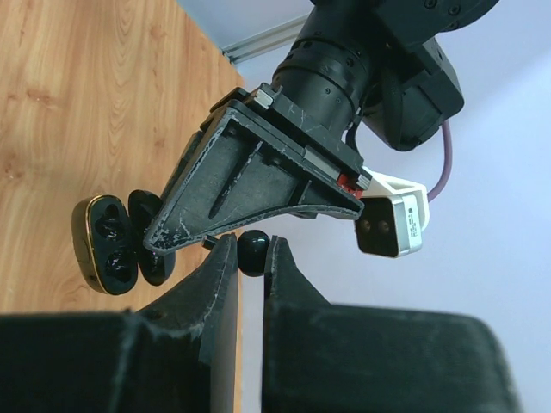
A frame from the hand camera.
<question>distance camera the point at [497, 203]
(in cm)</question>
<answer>About 54.9 cm</answer>
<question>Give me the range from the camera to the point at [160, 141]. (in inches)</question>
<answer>About 21.4 in</answer>
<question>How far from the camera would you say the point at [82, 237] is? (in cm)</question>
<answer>About 18.7 cm</answer>
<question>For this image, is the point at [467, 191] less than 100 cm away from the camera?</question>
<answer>Yes</answer>
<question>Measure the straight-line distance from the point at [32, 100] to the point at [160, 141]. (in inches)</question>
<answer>About 7.6 in</answer>
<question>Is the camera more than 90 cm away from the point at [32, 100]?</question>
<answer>No</answer>
